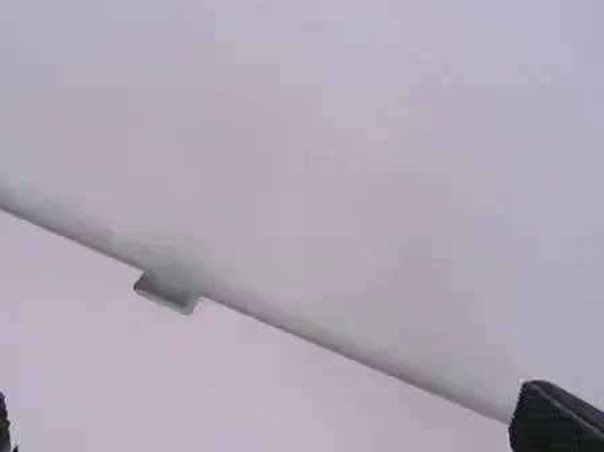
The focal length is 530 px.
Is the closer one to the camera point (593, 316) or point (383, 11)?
point (383, 11)

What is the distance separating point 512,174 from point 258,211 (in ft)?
0.724

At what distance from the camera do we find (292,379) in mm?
513

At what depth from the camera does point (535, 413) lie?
91mm

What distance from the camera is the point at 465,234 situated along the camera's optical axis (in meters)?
0.465

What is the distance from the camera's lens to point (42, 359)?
44.3cm

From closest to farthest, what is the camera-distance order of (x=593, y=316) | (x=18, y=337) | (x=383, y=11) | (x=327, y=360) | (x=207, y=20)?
(x=383, y=11) → (x=207, y=20) → (x=18, y=337) → (x=593, y=316) → (x=327, y=360)

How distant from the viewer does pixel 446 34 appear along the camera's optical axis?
1.244 ft

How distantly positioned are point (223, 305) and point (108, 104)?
9.14 inches

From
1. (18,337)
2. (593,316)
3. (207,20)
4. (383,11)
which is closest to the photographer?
(383,11)

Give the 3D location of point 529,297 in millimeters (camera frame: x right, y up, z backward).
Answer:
(200, -63, -486)

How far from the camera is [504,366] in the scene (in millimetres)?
537

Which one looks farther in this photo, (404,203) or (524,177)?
(404,203)

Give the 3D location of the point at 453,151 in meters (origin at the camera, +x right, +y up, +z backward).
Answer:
(0.118, 0.059, -0.426)

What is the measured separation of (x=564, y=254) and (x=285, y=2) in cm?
30.3

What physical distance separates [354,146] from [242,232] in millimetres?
148

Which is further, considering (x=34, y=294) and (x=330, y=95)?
(x=34, y=294)

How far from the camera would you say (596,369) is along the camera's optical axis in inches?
20.17

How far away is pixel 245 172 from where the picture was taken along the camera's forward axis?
48.2cm

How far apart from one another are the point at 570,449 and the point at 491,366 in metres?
0.494

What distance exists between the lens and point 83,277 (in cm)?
52.3

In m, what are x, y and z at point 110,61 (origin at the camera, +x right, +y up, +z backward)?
(-0.169, 0.145, -0.451)

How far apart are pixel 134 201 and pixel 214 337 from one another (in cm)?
16.1
